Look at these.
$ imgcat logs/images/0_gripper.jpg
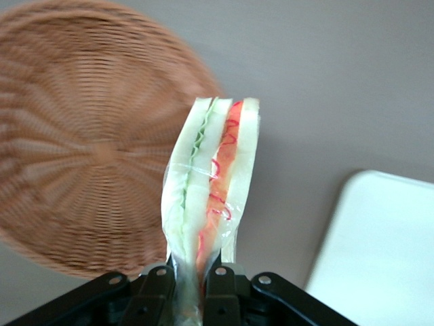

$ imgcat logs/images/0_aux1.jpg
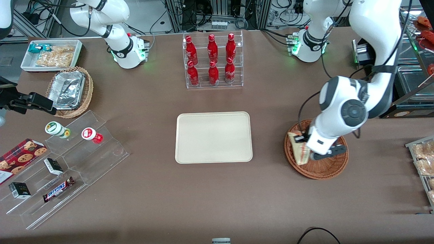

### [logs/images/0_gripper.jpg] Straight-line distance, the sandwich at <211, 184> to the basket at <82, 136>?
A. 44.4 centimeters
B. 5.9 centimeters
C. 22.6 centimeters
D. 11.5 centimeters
C

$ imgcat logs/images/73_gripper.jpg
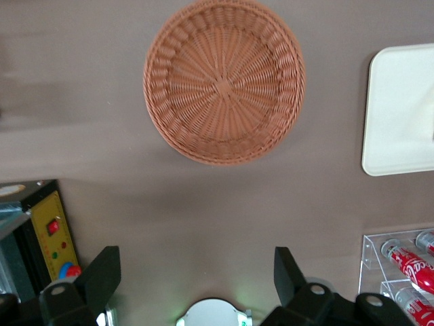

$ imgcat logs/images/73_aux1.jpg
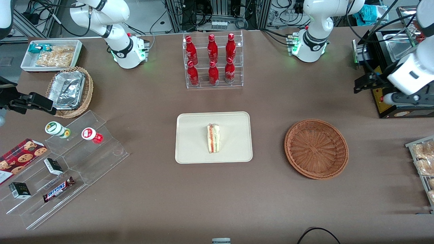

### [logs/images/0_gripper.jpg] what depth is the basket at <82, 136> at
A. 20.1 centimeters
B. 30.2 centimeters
B

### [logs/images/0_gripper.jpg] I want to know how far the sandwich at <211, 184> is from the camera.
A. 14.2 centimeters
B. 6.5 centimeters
A

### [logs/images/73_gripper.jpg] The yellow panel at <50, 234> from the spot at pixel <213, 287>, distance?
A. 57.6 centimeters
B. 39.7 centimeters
B

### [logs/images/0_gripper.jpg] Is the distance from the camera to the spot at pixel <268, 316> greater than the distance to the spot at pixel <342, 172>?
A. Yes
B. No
B

